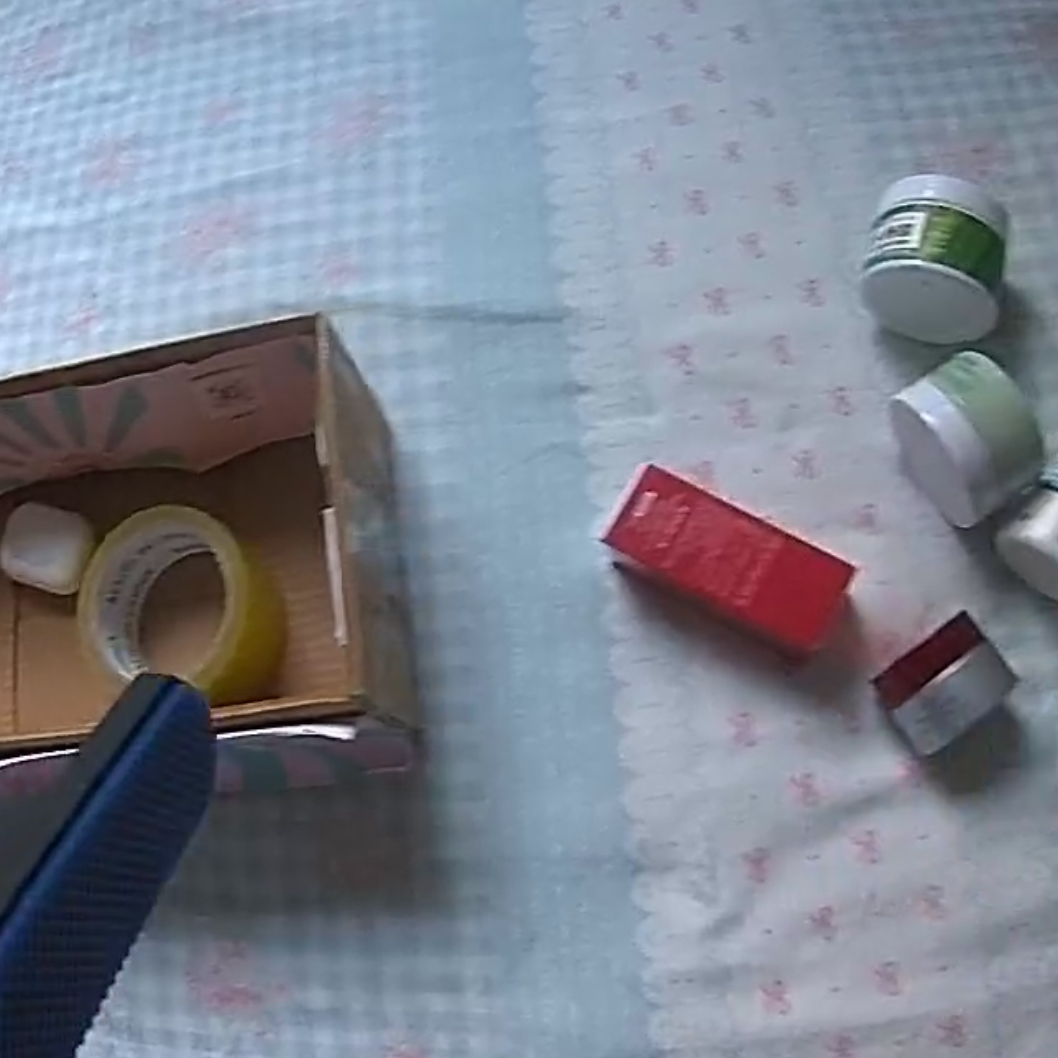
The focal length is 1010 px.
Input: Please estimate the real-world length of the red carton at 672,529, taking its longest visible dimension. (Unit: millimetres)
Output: 103 mm
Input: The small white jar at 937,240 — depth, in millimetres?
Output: 445 mm
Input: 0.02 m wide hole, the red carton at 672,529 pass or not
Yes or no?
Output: no
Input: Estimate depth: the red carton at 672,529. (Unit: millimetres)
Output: 427 mm
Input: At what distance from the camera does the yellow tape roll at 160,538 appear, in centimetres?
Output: 44.4 cm
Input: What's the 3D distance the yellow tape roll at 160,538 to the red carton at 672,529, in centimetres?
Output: 24.4 cm
